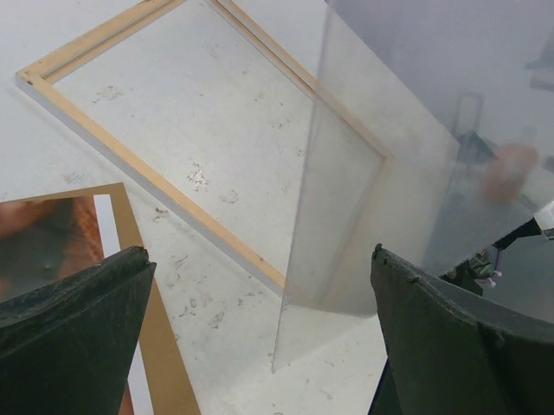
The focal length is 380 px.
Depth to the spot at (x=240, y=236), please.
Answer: The depth is 461 millimetres.
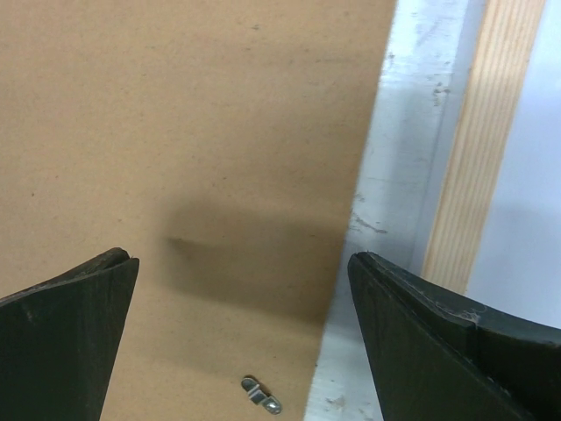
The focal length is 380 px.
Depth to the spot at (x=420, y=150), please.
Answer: The depth is 141 millimetres.
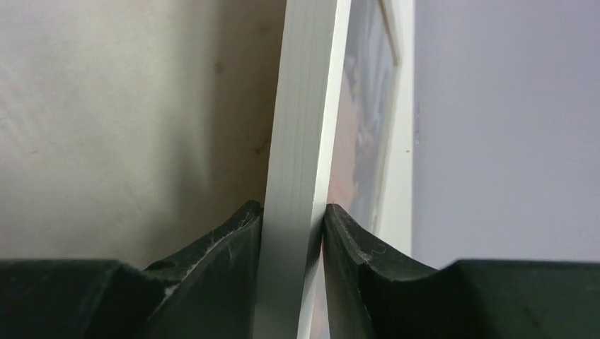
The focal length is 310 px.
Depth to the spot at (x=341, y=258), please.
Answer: The depth is 90 millimetres.
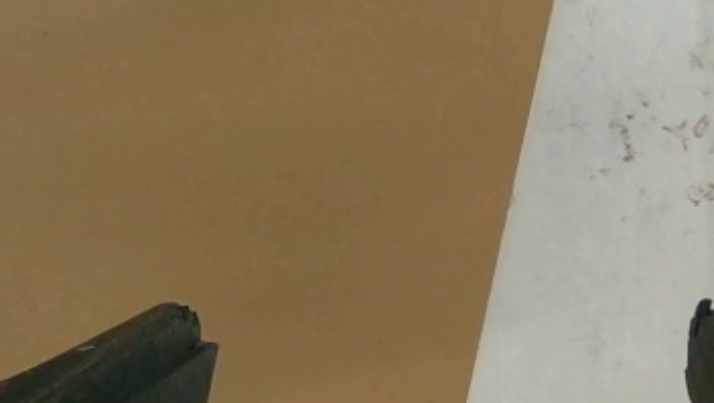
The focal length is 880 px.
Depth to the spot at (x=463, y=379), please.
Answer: The depth is 400 millimetres.
